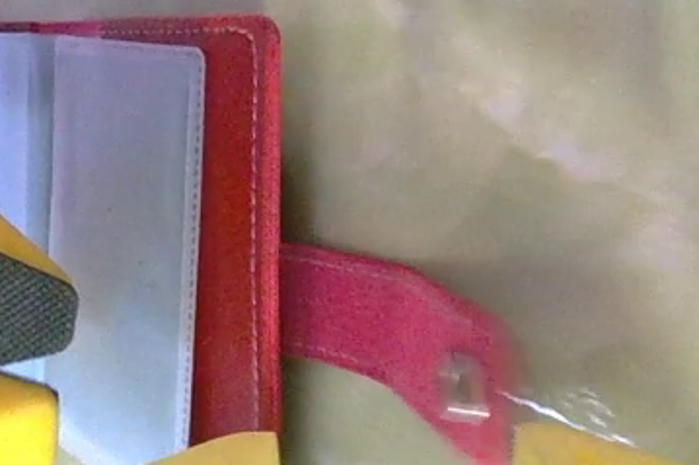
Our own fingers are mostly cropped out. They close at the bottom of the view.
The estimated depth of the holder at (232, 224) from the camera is 13.6 cm.
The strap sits 3.7 cm from the gripper's fingertips.
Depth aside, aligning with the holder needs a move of 2.9 cm to the left and 0.6 cm up.
